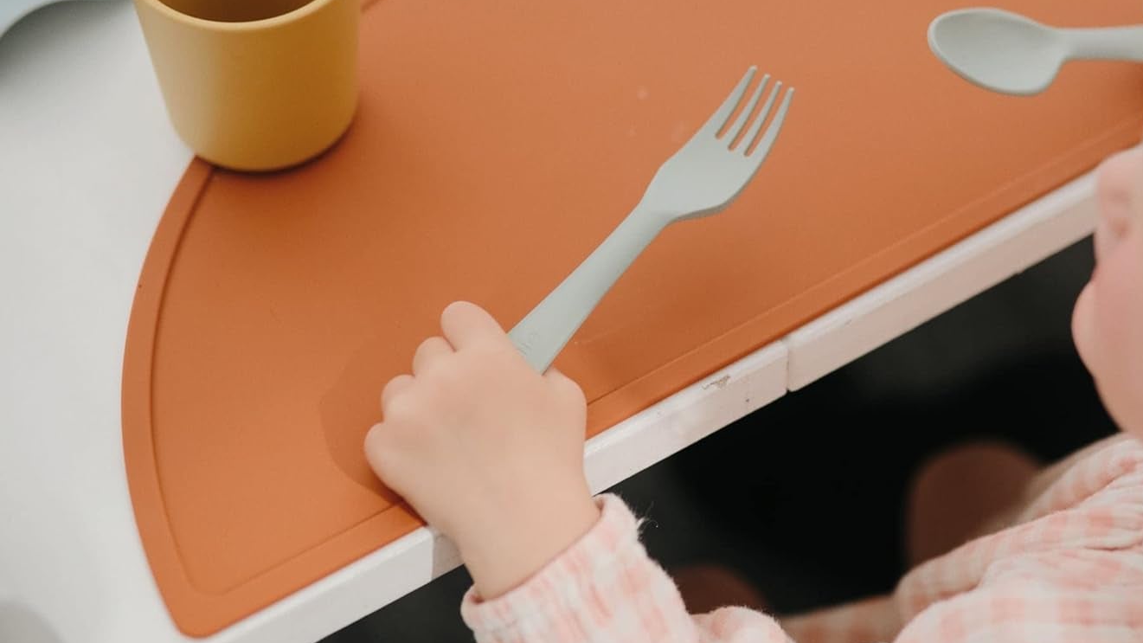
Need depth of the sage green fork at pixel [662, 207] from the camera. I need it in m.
0.607 m
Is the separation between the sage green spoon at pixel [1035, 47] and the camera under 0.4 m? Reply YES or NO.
NO
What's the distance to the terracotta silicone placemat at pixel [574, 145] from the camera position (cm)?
64.4 cm
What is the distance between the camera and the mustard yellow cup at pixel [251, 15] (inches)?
24.8 in
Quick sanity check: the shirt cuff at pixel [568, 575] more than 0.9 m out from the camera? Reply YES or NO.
NO
